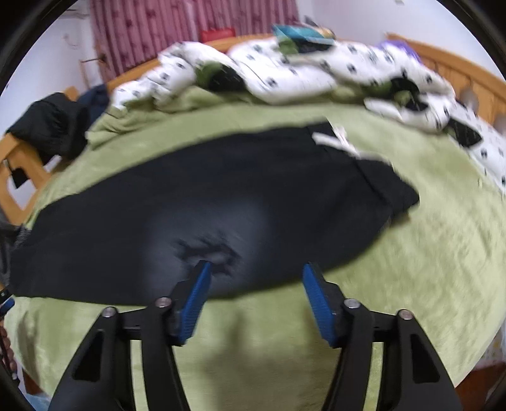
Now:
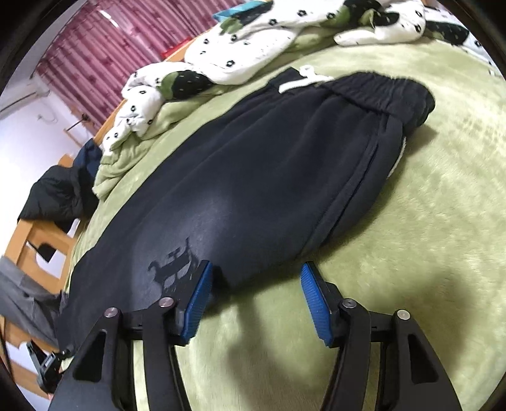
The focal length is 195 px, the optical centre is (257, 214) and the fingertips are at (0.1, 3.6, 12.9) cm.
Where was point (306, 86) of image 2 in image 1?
[338, 150]
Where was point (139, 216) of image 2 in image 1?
[150, 188]
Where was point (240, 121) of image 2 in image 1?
[272, 148]
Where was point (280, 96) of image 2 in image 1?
[314, 146]
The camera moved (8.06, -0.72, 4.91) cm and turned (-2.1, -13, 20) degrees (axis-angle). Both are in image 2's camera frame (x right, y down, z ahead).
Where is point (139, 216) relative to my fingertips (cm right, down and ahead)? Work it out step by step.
Same point in image 1: (150, 188)
Lens distortion: too large to triangulate
Depth ≈ 29.7 cm
Right of the camera ≈ -20.7 cm
Down from the camera ≈ 0.3 cm
Offset = (right, down, depth) - fingertips = (-20.7, 0.3, 29.7) - (0.1, 3.6, 12.9) = (-20.8, -3.3, 16.8) cm
Is that point where the fingertips would close? no
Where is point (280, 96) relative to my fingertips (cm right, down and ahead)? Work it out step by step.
Same point in image 1: (314, 146)
Lens distortion: significant, but it mostly cancels in the depth
With the camera's turn undone = (314, 146) rotated by (2.1, 13, -20) degrees = (335, 107)
Disparity in x = 335 - 280 = 55 px
Pixels from centre = 335 - 257 = 78 px
Depth = (focal length * move right - pixels from centre * move ahead) / disparity = (195 * 8.06 - 78 * 4.91) / 55 = (1571.7 - 382.98) / 55 = 1188.72 / 55 = 21.6 cm
Right of the camera ≈ 3.0 cm
Down from the camera ≈ -15.1 cm
Offset = (right, down, depth) - fingertips = (3.0, -15.1, 21.6) - (0.1, 3.6, 12.9) = (2.9, -18.7, 8.7) cm
Is that point where the fingertips would close? no
